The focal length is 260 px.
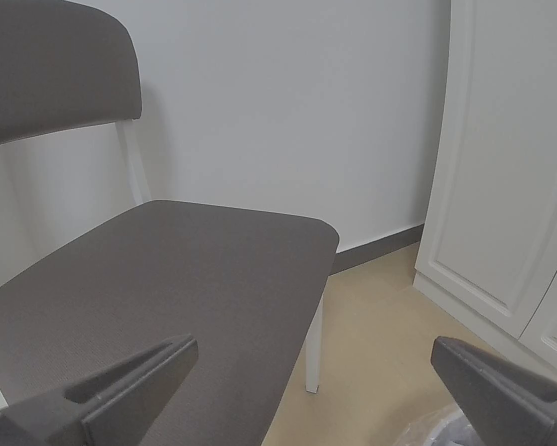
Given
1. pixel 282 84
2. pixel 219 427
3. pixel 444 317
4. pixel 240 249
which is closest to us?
pixel 219 427

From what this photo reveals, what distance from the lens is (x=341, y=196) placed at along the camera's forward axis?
0.81 m

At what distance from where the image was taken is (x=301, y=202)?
764 mm

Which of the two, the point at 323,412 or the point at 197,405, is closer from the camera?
the point at 197,405

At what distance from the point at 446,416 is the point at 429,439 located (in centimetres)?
4.4

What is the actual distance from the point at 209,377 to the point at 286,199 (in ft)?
1.98

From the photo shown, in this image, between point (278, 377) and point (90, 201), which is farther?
point (90, 201)

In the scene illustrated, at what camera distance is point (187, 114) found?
1.805 feet

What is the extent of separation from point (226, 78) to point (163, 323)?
534mm

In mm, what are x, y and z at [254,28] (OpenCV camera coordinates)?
(-67, -449, 514)

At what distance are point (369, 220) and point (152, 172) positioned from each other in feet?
2.36

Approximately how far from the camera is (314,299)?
0.791 ft

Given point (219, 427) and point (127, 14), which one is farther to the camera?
point (127, 14)

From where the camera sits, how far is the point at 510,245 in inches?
18.59

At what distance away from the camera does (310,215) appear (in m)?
0.80

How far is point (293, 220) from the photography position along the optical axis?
1.216ft

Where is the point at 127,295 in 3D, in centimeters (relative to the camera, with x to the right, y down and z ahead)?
(-15.3, 7.2, 24.1)

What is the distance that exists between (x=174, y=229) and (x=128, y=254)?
0.251ft

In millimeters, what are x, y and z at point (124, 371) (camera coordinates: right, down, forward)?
(-47, 44, 66)

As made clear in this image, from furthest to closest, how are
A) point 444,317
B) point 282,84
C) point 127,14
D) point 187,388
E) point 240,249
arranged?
1. point 444,317
2. point 282,84
3. point 127,14
4. point 240,249
5. point 187,388

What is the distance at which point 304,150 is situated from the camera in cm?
69.7

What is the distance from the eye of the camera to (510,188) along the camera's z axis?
0.45 m

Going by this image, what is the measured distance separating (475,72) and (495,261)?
481 millimetres
